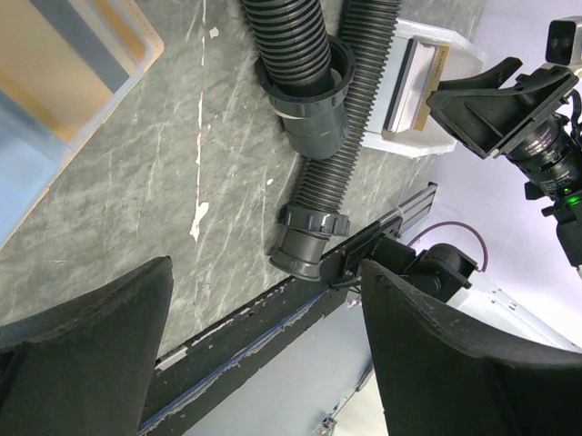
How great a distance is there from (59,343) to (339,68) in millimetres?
276

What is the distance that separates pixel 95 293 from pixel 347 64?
251 millimetres

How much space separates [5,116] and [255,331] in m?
0.341

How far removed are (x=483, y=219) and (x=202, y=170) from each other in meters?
0.692

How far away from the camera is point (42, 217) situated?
0.674ft

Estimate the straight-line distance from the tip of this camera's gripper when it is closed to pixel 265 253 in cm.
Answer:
25.2

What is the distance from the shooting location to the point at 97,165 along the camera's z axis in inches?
8.65

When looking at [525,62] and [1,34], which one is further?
[525,62]

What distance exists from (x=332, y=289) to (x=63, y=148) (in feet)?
1.468

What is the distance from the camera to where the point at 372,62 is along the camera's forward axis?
34.7 cm

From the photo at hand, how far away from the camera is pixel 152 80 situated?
0.226 m

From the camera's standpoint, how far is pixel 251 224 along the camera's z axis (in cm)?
36.2

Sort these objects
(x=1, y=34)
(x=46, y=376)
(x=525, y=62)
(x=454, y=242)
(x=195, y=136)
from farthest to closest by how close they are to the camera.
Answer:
(x=454, y=242) → (x=525, y=62) → (x=195, y=136) → (x=1, y=34) → (x=46, y=376)

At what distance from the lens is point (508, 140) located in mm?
363

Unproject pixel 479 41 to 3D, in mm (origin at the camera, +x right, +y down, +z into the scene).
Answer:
(342, -321, 716)

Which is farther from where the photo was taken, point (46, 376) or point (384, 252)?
point (384, 252)

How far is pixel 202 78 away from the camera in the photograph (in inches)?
10.00

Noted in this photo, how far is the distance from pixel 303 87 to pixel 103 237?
6.69 inches

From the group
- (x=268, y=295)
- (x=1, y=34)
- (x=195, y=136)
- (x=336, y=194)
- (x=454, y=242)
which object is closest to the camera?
(x=1, y=34)

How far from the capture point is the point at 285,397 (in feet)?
2.010

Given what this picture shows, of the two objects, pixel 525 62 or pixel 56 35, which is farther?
pixel 525 62

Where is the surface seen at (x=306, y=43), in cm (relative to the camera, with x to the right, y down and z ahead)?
(1.0, -11.5, 25.9)

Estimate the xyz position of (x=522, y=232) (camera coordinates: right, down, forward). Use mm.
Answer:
(446, 27, 762)

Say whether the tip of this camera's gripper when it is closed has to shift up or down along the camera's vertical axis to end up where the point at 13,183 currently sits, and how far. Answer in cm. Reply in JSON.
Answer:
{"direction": "up", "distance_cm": 3.5}

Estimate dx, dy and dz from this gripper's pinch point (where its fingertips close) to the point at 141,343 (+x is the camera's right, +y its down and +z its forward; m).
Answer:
(-0.035, 0.019, -0.034)

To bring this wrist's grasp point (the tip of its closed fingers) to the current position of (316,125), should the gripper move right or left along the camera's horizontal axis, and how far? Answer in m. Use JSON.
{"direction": "right", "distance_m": 0.029}

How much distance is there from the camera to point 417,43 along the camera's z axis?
374 mm
